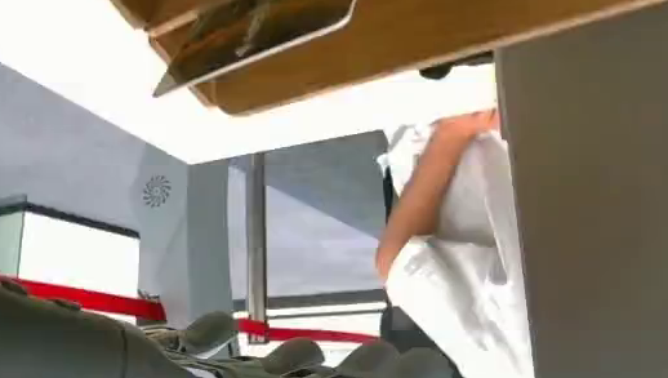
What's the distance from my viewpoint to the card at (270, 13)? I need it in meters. 0.132 m or so.
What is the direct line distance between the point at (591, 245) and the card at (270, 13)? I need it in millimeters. It comes to 165 mm.
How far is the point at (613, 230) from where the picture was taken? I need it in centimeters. The camera is 22.9 cm from the point at (613, 230).
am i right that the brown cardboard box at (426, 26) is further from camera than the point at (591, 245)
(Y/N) N
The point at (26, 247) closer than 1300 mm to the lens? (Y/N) N
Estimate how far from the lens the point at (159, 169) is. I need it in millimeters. About 1522 mm.
